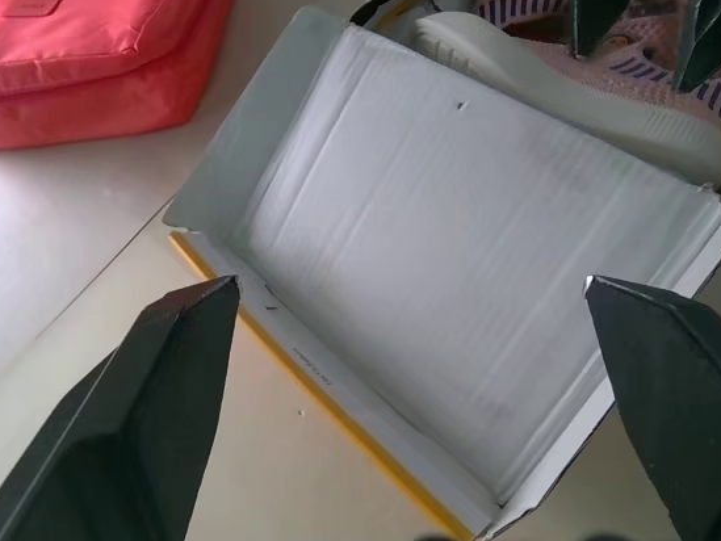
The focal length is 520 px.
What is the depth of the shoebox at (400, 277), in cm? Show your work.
True size ~ 14.3 cm
Endpoints: (304, 385), (547, 116)
Size in the image = sqrt((547 - 304)**2 + (385 - 116)**2) = 363 px
Distance from the camera = focal length * true size / size in the image = 520 * 14.3 / 363 = 20.5 cm
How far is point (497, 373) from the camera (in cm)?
20.1
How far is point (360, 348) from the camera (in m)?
0.230
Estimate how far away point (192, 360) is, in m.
0.077
